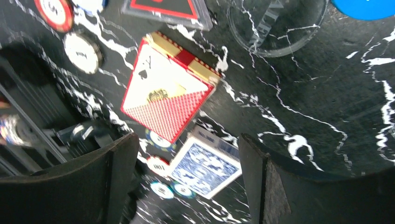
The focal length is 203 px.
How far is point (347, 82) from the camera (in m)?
0.139
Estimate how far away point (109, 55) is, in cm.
19.6
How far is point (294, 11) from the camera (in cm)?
12.1
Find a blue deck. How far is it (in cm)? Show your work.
Pixel: (205, 163)
Opposite edges: (180, 148), (234, 180)
Apparent size = sqrt((234 - 180)^2 + (180 - 148)^2) = 63 px
True size ≈ 6.7 cm
Depth = focal length * true size / apparent size = 203 * 6.7 / 63 = 21.6 cm
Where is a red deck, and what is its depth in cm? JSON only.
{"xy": [165, 100], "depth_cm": 17.9}
